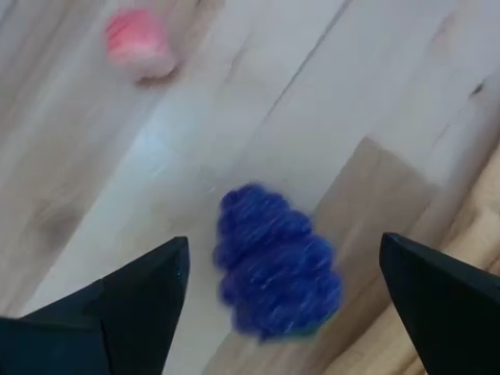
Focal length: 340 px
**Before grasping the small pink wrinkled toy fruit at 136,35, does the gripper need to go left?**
yes

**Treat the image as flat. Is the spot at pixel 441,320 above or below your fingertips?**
below

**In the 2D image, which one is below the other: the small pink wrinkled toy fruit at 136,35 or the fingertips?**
the fingertips

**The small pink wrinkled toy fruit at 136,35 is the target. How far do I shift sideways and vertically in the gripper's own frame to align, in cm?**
left by 5 centimetres, up by 7 centimetres

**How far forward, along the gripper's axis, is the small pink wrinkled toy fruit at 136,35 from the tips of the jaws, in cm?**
roughly 4 centimetres

